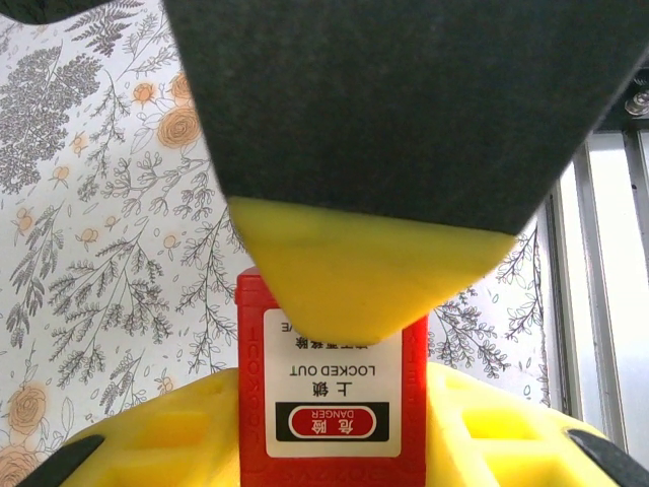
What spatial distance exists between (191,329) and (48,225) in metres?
0.15

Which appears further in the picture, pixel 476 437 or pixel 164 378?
pixel 164 378

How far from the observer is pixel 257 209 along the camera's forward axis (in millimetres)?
46

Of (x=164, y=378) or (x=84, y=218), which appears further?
(x=84, y=218)

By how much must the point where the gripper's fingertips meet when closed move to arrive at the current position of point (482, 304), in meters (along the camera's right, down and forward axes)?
(0.086, 0.000, 0.131)

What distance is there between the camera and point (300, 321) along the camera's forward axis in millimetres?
65

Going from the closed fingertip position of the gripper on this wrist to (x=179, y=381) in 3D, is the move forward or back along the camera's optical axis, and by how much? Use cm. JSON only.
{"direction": "forward", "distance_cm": 14.7}

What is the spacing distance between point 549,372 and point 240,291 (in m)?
0.20

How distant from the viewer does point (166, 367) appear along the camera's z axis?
0.806 ft

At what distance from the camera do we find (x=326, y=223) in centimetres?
4.6

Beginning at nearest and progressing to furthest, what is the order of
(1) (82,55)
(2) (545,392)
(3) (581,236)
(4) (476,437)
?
(4) (476,437) < (2) (545,392) < (3) (581,236) < (1) (82,55)

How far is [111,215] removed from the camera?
293mm

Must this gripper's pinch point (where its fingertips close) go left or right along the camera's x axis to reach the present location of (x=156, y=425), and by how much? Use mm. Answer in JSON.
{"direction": "left", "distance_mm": 31}

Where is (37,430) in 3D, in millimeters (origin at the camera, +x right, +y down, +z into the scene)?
(-184, 118, 247)

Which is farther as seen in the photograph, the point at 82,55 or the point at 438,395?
the point at 82,55

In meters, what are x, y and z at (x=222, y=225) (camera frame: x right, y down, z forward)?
(-0.073, -0.013, 0.273)

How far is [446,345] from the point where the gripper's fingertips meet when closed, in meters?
0.14

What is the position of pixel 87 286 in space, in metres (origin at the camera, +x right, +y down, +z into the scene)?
(-0.169, 0.030, 0.276)

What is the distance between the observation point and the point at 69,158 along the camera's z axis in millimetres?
320

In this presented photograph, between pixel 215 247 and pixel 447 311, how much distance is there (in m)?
0.15

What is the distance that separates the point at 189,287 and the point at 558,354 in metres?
0.22

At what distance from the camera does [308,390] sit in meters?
0.07

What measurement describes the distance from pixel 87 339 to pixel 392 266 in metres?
0.28

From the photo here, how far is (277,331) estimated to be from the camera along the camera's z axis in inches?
2.99

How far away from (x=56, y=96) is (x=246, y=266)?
255mm

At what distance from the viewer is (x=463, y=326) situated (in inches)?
8.76

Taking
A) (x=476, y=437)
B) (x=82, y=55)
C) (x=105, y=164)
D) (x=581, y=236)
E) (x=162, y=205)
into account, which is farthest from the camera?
(x=82, y=55)
